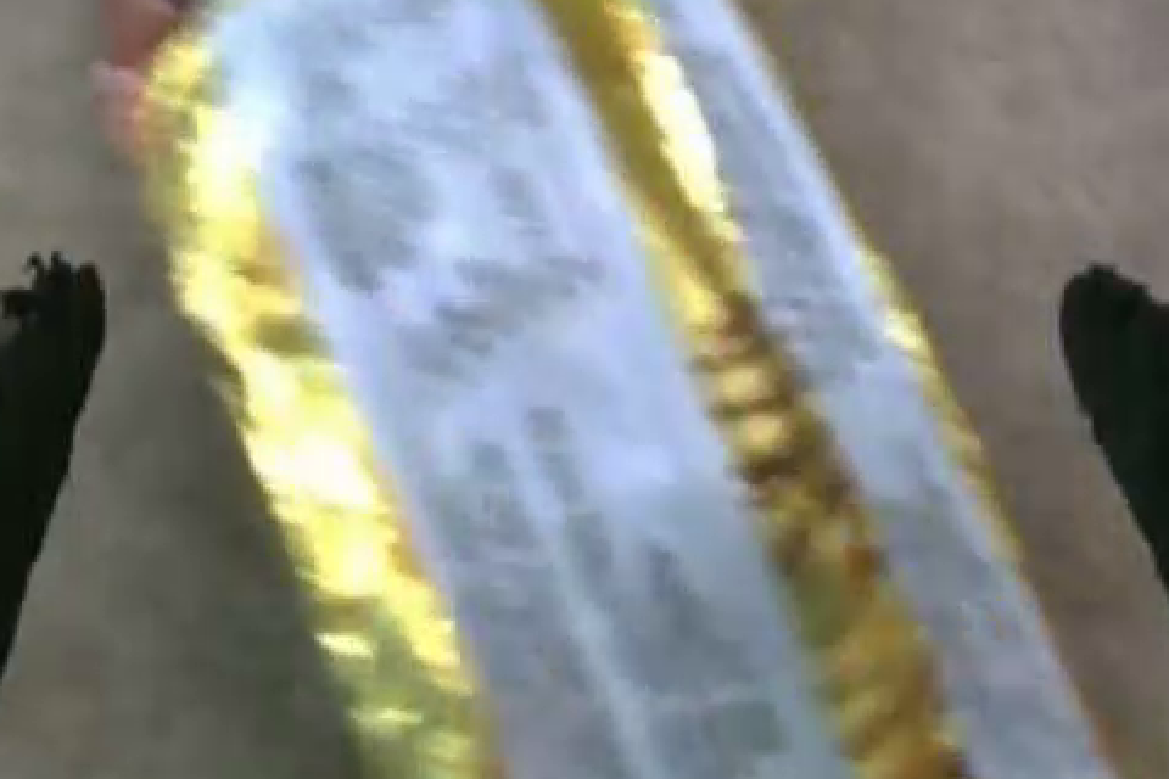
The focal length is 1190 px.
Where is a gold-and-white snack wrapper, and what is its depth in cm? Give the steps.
Location: (539, 483)
Opposite edges: (269, 500), (853, 227)
Size in the image = sqrt((853 - 269)**2 + (500 - 227)**2) = 645 px
Real size ~ 6.5 cm
Distance = focal length * real size / size in the image = 1190 * 6.5 / 645 = 12.0 cm
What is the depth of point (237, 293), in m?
0.12
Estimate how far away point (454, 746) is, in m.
0.11
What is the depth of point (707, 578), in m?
0.12
